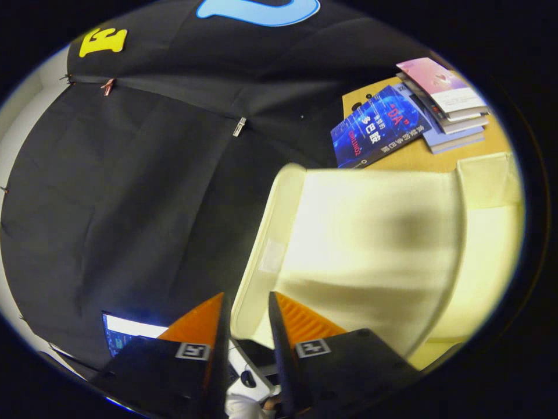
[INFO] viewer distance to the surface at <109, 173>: 461 mm
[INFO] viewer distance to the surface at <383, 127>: 343 mm
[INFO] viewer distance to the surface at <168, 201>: 585 mm
